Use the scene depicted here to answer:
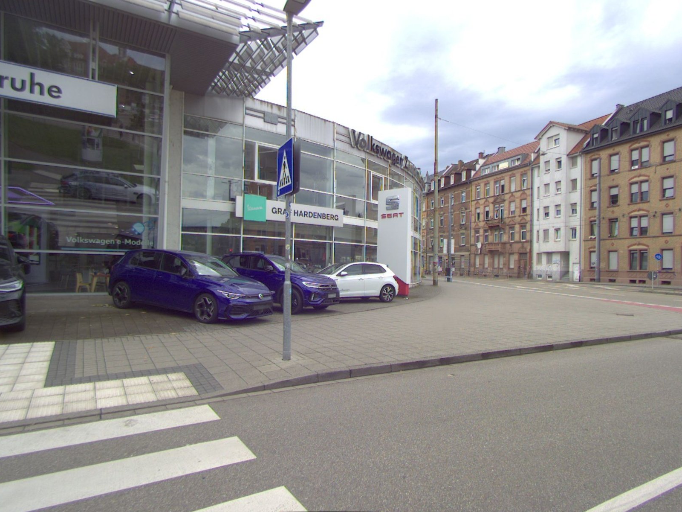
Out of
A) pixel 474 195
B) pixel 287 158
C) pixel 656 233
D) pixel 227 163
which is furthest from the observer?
pixel 474 195

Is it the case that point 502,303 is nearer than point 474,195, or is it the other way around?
point 502,303

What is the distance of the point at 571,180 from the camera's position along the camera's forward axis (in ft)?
166

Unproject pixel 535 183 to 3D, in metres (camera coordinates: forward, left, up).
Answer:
(55.25, -25.27, 9.05)

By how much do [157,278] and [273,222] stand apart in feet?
28.2

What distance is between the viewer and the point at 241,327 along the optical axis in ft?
27.8

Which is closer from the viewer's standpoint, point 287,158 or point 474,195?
point 287,158

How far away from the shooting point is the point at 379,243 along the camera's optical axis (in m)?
19.2

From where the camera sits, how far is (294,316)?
33.6ft

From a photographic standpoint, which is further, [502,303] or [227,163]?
[227,163]

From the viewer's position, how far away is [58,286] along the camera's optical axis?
11.7 meters

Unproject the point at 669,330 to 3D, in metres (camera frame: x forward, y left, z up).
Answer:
(10.85, -8.38, -1.82)

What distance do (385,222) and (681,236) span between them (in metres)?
35.3

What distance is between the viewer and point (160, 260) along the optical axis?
32.1ft

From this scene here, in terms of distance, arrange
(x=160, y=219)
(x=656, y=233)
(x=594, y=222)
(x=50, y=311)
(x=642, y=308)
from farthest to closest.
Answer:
1. (x=594, y=222)
2. (x=656, y=233)
3. (x=642, y=308)
4. (x=160, y=219)
5. (x=50, y=311)

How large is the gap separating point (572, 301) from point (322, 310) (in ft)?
39.1

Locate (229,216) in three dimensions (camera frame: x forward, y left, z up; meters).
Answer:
(16.41, 4.38, 1.49)

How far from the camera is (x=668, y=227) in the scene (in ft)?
131

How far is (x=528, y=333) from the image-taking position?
8908 mm

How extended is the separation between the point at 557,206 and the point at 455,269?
22042mm

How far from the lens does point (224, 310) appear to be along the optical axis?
8701 mm

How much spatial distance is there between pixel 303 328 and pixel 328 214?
31.7 feet

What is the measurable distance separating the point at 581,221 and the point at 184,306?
50475 millimetres
